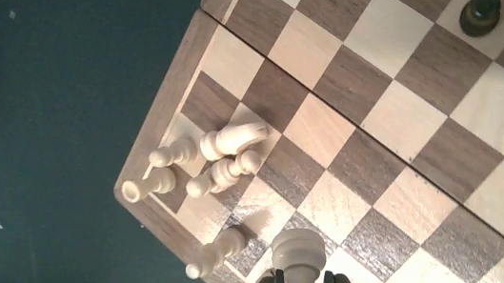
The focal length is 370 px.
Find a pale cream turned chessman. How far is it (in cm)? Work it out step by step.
Position in the image: (159, 181)
Edge pixels: (122, 192), (174, 176)
Span in the image = sqrt((174 - 122)**2 + (192 - 176)**2) = 54 px
Physical span ~ 3.2 cm
Depth = focal length * physical span / span in the image = 370 * 3.2 / 54 = 21.9 cm
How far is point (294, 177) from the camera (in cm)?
20.5
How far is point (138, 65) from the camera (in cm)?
26.2
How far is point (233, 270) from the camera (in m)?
0.234
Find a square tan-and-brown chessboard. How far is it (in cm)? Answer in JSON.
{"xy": [441, 163], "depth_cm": 17.5}
